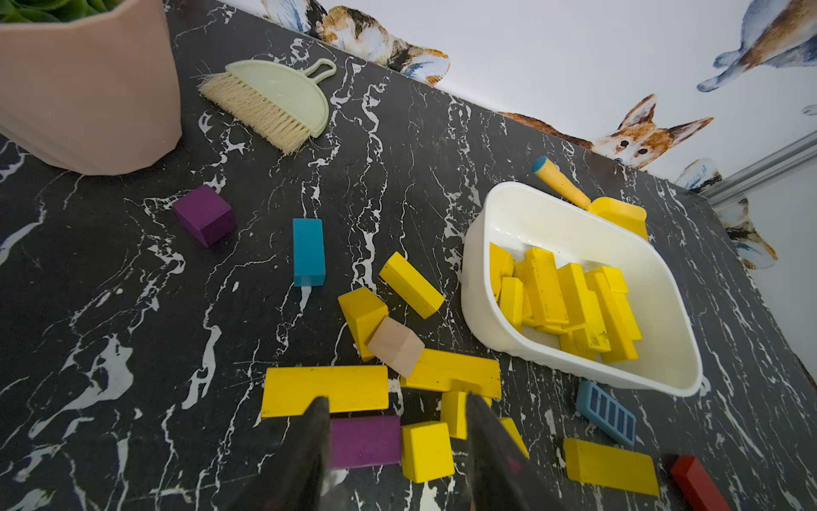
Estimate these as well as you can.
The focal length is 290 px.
The gripper won't move. Which way, right or left in this image, does the purple block @ (202, 210) have to travel to get in line with it?
A) right
B) left
A) right
Does the yellow cube @ (427, 442) need to move down or up in the image so that it reaches the purple block @ (202, 210)?
A) down
B) up
B) up
To be placed on the yellow bar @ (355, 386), does the purple block @ (202, 210) have to go down or up in the frame?
A) up
B) down
B) down
Is your hand currently to the right of the yellow cube @ (427, 442)?
A) No
B) Yes
A) No
in the frame, does the purple block @ (202, 210) sit left or right of the yellow bar?
A) left
B) right
A) left
